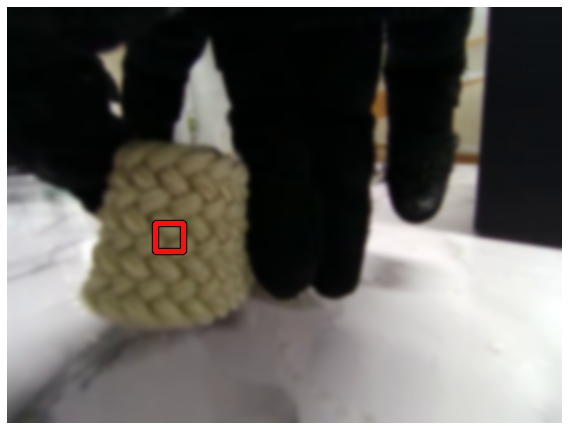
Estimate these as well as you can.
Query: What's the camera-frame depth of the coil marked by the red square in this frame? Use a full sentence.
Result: The camera is separated from the coil marked by the red square by 7 cm.
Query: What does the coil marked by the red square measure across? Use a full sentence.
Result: To grasp the coil marked by the red square, the gripper must open about 3 cm.
